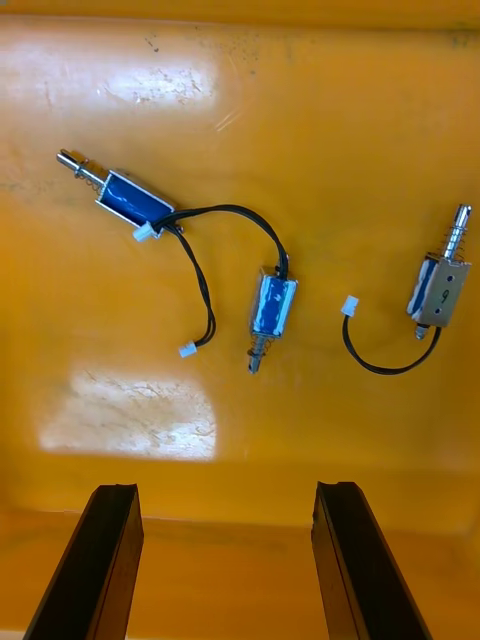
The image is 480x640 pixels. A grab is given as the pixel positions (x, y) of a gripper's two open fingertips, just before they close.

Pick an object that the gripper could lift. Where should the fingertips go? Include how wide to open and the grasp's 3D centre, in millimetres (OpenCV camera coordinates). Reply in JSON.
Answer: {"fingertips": [[169, 270], [294, 207]], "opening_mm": 63, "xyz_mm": [0, -31, 175]}

